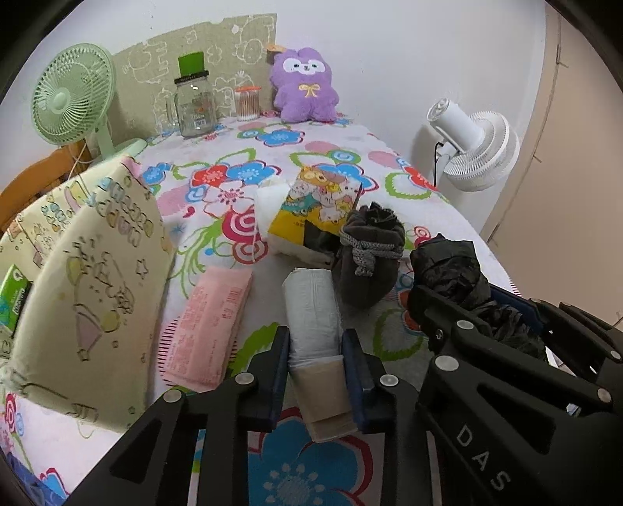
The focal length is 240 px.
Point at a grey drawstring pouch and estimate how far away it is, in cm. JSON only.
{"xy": [373, 234], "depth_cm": 12.8}
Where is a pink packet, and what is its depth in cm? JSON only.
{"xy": [206, 331], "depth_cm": 13.3}
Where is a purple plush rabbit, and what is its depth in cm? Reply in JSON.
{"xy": [299, 76], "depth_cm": 36.6}
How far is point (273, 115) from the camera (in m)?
0.468
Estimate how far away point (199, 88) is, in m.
0.317
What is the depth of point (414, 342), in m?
0.143
